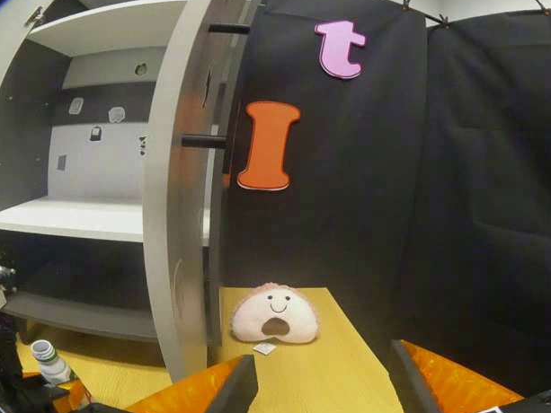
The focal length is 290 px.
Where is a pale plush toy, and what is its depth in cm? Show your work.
Location: (276, 317)
Opposite edges: (234, 311), (317, 314)
Span in the image = √((317 - 234)² + (314 - 311)²) = 83 px
Physical span ≈ 20.3 cm
Distance = focal length × physical span / span in the image = 290 × 20.3 / 83 = 70.9 cm
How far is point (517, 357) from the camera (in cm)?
70.7
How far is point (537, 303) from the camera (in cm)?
67.8
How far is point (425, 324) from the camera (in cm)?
103.3
